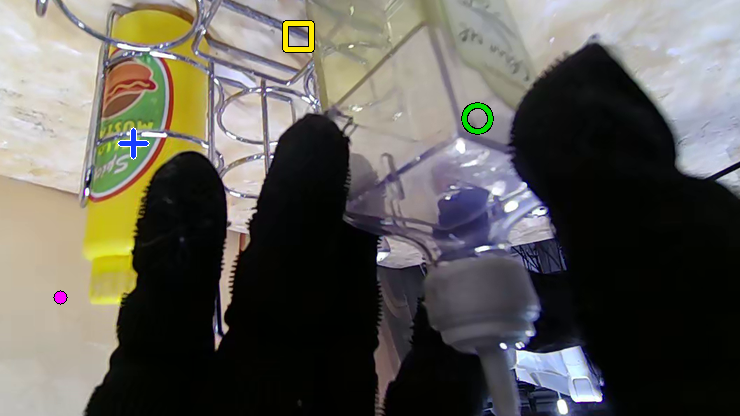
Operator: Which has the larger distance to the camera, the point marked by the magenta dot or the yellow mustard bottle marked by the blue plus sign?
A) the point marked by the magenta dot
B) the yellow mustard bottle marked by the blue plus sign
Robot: A
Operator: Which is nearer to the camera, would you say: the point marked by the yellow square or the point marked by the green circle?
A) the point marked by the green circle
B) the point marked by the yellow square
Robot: A
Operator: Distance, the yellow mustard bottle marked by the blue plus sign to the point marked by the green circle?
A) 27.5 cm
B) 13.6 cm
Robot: B
